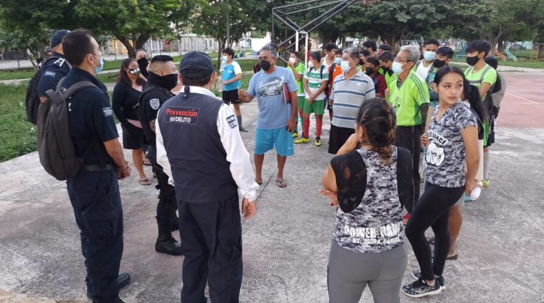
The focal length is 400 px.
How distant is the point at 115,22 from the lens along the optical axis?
53.8 ft

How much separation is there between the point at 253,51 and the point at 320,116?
45.4 meters

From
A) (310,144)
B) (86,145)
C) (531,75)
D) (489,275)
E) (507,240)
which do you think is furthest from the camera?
(531,75)

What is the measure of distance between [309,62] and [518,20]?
35489 millimetres

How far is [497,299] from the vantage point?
9.76 feet

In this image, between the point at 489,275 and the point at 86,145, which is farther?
the point at 489,275

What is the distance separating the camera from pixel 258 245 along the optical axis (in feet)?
12.4

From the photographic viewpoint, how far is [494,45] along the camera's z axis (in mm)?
37031

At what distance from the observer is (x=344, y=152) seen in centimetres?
226

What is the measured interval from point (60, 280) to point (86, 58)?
5.95ft

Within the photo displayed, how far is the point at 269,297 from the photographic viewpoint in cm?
302

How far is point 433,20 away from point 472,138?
83.2 ft

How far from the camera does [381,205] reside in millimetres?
2010

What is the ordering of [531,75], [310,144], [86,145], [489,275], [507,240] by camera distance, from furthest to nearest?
[531,75] → [310,144] → [507,240] → [489,275] → [86,145]

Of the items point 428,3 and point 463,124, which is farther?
point 428,3

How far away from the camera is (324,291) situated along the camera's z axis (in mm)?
3084

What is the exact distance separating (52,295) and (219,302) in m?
1.44

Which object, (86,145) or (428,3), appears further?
(428,3)

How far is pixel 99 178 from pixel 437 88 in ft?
8.06

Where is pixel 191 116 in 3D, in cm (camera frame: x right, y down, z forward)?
(-47, -20, 238)

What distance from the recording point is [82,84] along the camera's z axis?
8.48ft

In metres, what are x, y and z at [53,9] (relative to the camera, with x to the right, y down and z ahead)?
(-7.97, -5.18, 14.76)

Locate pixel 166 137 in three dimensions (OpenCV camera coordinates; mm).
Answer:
(-656, -84, 2512)
